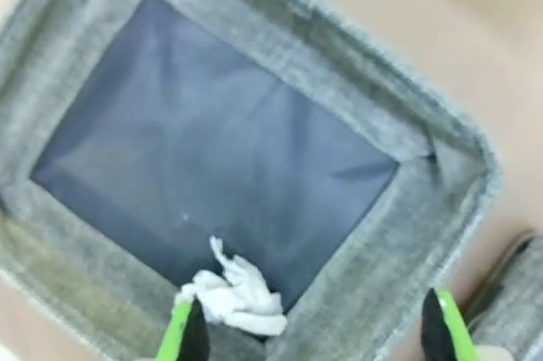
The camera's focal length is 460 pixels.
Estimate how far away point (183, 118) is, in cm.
29.7
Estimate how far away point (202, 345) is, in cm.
13.3
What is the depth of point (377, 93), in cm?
27.3
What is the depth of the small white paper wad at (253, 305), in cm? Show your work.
Real size ≈ 6.8 cm
Edges: (198, 272), (287, 325)
Size in pixels = √((287 - 198)² + (325 - 272)²) = 104 px
Depth = focal length · real size / size in pixels = 460 · 6.8 / 104 = 30.1 cm
